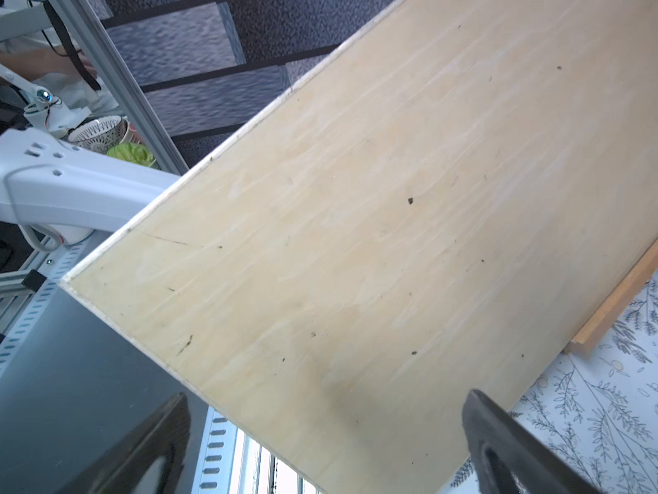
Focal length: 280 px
In this image, the board at (x=384, y=254) sits on the gripper's right.
Looking down the gripper's axis, the fingertips are behind the board at (x=384, y=254) by 7.8 cm.
For pointing at the board at (x=384, y=254), the required shift in the wrist image is up.
